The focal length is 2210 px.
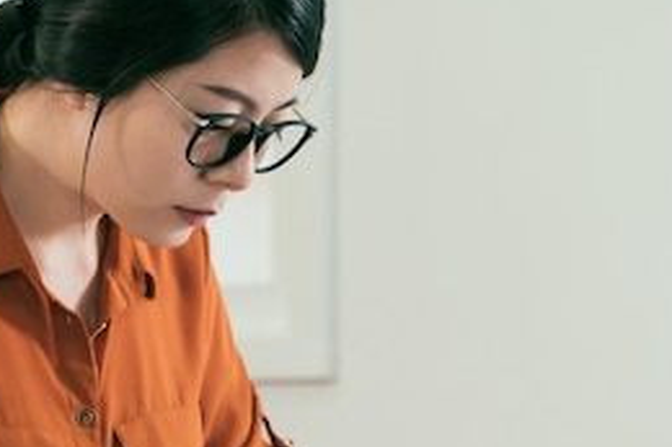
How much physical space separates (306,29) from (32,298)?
314 mm

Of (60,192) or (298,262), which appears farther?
(298,262)

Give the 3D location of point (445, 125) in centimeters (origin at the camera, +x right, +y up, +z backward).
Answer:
(13, 12, -273)

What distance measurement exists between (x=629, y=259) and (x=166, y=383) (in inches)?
31.7

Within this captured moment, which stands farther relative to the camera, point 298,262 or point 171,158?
point 298,262

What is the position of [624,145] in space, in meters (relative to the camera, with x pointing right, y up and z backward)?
(0.33, 0.09, -2.57)

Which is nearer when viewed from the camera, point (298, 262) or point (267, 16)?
point (267, 16)

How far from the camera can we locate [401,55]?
2777mm

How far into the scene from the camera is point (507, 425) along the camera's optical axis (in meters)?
2.64

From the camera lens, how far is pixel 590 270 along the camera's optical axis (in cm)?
259

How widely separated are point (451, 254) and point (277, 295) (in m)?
0.31

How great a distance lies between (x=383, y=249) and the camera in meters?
2.79

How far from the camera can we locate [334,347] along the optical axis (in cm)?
284

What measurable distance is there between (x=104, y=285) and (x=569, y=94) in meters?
0.90

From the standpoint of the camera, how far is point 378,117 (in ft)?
9.18

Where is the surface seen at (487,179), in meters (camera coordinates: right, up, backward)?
(0.18, 0.05, -2.69)

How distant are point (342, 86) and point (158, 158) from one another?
1091mm

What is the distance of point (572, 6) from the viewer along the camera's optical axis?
262 centimetres

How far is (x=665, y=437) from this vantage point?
2.51m

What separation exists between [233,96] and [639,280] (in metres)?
0.92

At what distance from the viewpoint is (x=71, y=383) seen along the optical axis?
5.92 feet
